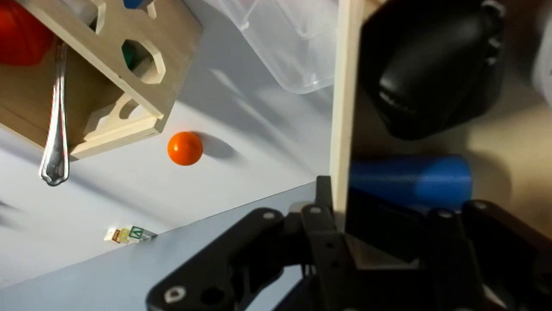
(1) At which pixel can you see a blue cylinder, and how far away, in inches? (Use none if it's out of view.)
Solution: <413, 179>, 6.2 inches
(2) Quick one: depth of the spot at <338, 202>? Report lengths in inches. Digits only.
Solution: 5.2
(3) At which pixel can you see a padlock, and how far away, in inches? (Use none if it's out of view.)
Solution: none
